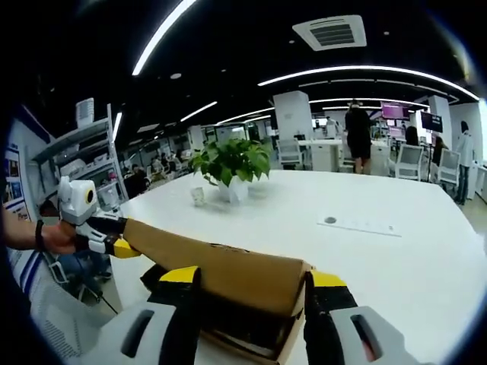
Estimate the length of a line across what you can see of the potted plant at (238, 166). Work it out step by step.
Actual size ≈ 23.1 cm
Edges: (215, 141), (252, 181)
Size in the image = √((252 - 215)² + (181 - 141)²) = 54 px
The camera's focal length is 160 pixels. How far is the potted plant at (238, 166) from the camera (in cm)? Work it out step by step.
Distance from the camera = focal length × actual size / size in the image = 160 × 23.1 / 54 = 68.4 cm
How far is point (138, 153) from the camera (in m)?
4.97
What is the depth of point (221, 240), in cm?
48.8
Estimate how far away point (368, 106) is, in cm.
419.5
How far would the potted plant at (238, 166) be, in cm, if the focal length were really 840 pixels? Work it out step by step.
Distance from the camera = focal length × actual size / size in the image = 840 × 23.1 / 54 = 359.3 cm
